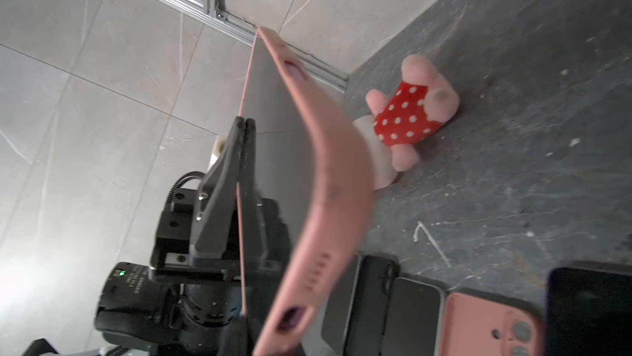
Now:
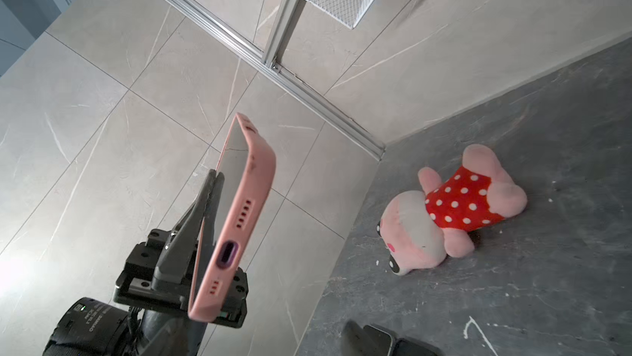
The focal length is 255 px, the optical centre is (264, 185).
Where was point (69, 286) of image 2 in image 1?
[67, 280]
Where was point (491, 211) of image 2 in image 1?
[429, 119]
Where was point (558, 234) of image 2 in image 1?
[487, 128]
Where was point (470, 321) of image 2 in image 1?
[419, 225]
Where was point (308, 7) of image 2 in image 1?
out of view
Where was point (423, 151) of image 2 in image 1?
[380, 73]
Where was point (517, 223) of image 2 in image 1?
[455, 125]
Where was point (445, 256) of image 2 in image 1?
[396, 172]
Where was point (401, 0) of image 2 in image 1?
out of view
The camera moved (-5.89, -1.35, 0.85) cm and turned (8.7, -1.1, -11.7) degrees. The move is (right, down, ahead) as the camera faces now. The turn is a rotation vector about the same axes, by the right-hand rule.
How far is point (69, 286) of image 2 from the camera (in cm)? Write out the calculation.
In image 1: (67, 280)
Lens distortion: small, but non-square pixels can throw off triangulation
Depth by eye ≈ 56.7 cm
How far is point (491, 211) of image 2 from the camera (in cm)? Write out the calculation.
In image 1: (429, 119)
Lens distortion: small
With the camera's turn undone = (429, 119) rotated by (-8.7, 1.1, 11.7) degrees = (439, 193)
Disparity in x = 439 - 491 = -52 px
Pixels from centre = 439 - 264 = 175 px
Depth = (focal length × move right - pixels from centre × move ahead) / disparity = (255 × (-5.89) - 175 × 0.85) / (-52) = (-1501.95 - 148.75) / (-52) = -1650.7 / (-52) = 31.7 cm
